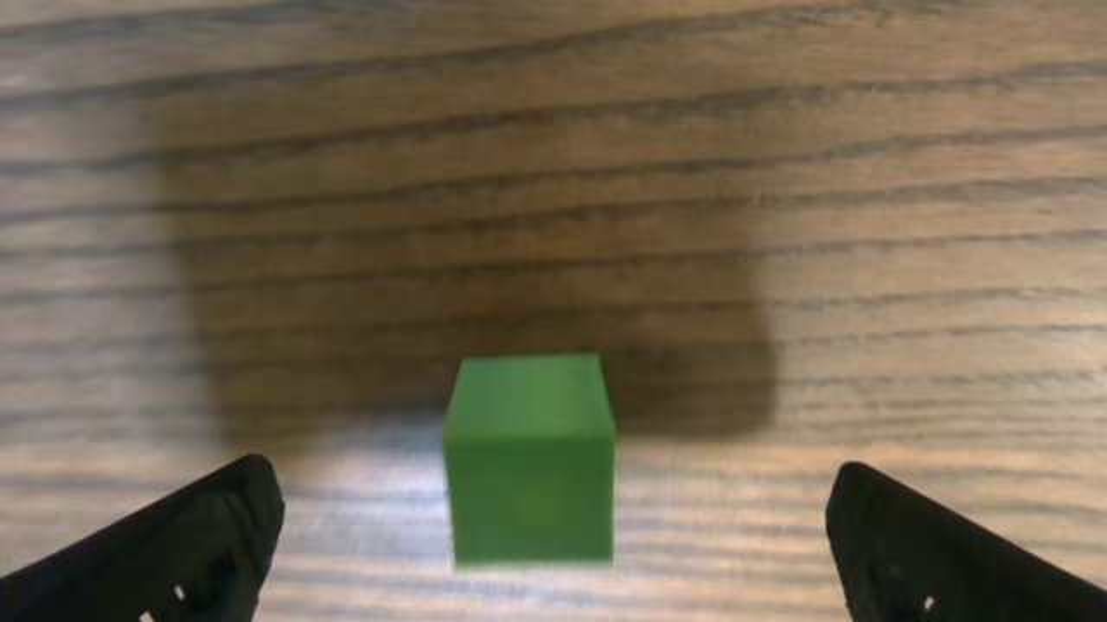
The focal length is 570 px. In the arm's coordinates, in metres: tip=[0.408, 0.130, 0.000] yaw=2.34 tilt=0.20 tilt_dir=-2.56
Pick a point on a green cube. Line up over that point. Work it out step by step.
Green cube: at (530, 458)
Spot straight below the gripper: (552, 490)
Error right in the image ≈ -0.004 m
Error up in the image ≈ 0.012 m
Image right, in the arm's axes = (cos(yaw), sin(yaw)) = (cos(2.34), sin(2.34)) = (-0.696, 0.718)
Image up, in the arm's axes = (-sin(yaw), cos(yaw)) = (-0.718, -0.696)
Move = error right * image right + error up * image up = -0.004 * (-0.696, 0.718) + 0.012 * (-0.718, -0.696) = (-0.006, -0.011) m
Goal = tip + move = (0.408, 0.130) + (-0.006, -0.011) = (0.402, 0.119) m
Length of the move = sqrt((-0.006)^2 + (-0.011)^2) = 0.013 m
Already lined up (within 0.02 m)? 0.013 < 0.02, so yes
